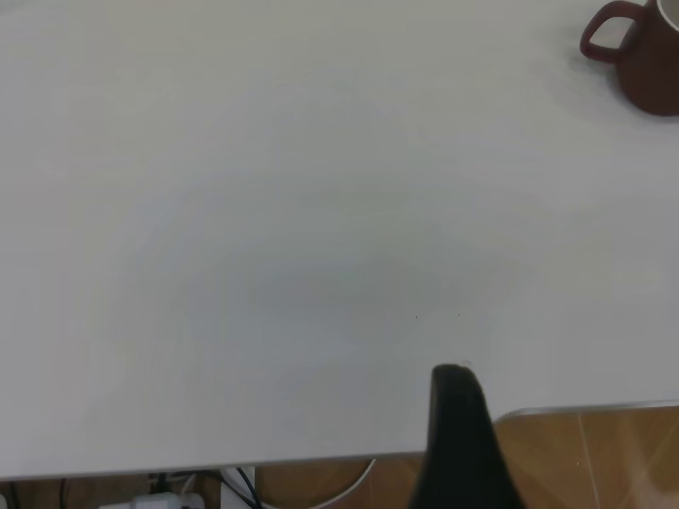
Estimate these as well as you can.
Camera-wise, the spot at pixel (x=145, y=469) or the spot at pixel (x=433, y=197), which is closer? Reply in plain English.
Looking at the spot at pixel (x=145, y=469) and the spot at pixel (x=433, y=197), what sits nearer the lens is the spot at pixel (x=145, y=469).
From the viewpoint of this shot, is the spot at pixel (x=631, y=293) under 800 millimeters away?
Yes.
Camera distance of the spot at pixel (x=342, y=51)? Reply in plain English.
The image puts the spot at pixel (x=342, y=51) at a depth of 583 millimeters.
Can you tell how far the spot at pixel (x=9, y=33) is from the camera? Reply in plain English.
Looking through the camera, the spot at pixel (x=9, y=33) is about 595 millimeters away.
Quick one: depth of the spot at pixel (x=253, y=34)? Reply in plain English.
The scene depth at the spot at pixel (x=253, y=34) is 592 millimeters.
